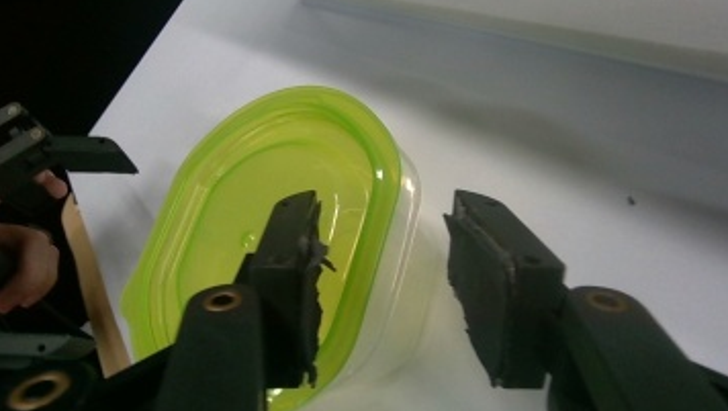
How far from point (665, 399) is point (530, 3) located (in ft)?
0.499

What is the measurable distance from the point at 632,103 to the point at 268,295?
0.135 meters

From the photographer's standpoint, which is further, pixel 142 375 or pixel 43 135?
pixel 43 135

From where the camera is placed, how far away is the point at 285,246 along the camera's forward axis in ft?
0.268

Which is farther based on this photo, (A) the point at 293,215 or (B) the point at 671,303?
(B) the point at 671,303

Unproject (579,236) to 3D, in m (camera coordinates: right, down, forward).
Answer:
(0.067, 0.010, 0.141)

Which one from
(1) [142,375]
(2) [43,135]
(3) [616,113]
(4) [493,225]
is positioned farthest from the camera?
(2) [43,135]

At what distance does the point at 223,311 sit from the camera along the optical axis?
0.222ft

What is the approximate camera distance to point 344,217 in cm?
16.6

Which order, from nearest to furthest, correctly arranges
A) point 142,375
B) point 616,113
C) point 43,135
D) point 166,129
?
point 142,375 → point 616,113 → point 43,135 → point 166,129

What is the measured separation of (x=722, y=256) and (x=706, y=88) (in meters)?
0.052

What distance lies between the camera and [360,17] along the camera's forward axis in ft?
0.802

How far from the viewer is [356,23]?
0.245 meters

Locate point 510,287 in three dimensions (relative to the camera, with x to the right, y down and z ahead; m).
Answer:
(0.024, 0.013, 0.073)

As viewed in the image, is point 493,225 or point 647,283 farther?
point 647,283

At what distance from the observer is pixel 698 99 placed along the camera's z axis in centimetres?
13.7

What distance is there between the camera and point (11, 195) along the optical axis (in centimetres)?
23.1

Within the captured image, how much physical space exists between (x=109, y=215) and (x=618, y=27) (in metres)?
0.333

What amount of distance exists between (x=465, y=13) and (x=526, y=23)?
0.096 ft

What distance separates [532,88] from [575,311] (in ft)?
0.401

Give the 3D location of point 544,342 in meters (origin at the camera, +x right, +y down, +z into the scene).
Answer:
(0.030, 0.023, 0.075)

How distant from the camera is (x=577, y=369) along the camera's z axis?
64 mm

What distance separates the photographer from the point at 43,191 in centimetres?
24.5
